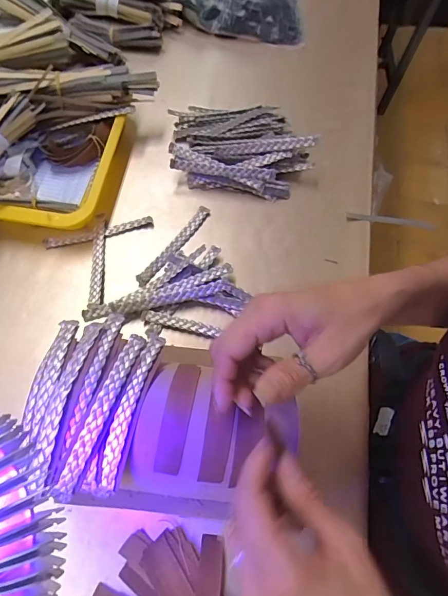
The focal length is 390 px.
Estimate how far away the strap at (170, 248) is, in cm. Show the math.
Endpoints: (208, 209), (138, 285)
Actual size ≈ 12.8 cm
Size in pixels = √((208 - 138)² + (285 - 209)²) = 103 px
Depth = focal length × actual size / size in pixels = 390 × 12.8 / 103 = 48.5 cm
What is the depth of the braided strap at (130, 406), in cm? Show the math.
Endpoints: (154, 337), (99, 494)
Actual size ≈ 12.8 cm
Size in pixels = √((154 - 99)² + (494 - 337)²) = 166 px
Depth = focal length × actual size / size in pixels = 390 × 12.8 / 166 = 30.1 cm
